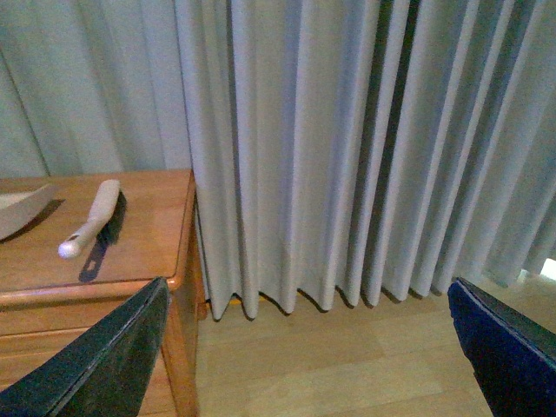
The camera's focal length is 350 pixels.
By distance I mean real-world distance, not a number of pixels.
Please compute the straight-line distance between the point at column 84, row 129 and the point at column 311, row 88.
50.2 centimeters

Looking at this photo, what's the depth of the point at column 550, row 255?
110.1 centimeters

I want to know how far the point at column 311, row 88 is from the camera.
74.3 centimeters

